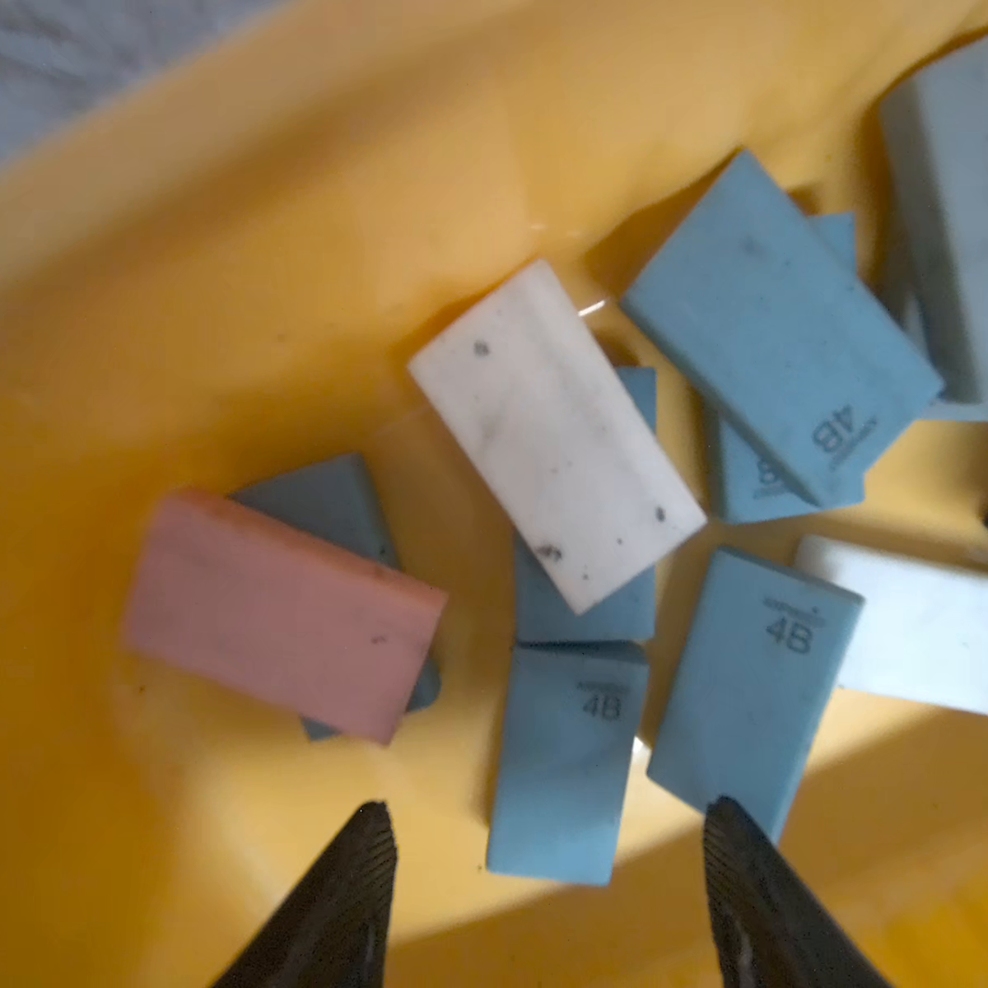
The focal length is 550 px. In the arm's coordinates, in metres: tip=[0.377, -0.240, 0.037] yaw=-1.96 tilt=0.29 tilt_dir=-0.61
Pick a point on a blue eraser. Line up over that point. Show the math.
Blue eraser: pixel (580, 687)
Spot straight below the gripper: (550, 798)
Error right in the picture ~ 0.006 m
Error up in the picture ~ 0.021 m
Picture right, in the arm's axes = (cos(yaw), sin(yaw)) = (cos(-1.96), sin(-1.96)) = (-0.379, -0.925)
Picture up, in the arm's axes = (-sin(yaw), cos(yaw)) = (0.925, -0.379)
Move = error right * picture right + error up * picture up = 0.006 * (-0.379, -0.925) + 0.021 * (0.925, -0.379) = (0.017, -0.014) m
New position = tip + move = (0.377, -0.240) + (0.017, -0.014) = (0.394, -0.254) m
Length of the move = sqrt(0.017**2 + (-0.014)**2) = 0.022 m
Lined up already (within 0.02 m)? 0.022 >= 0.02, so no
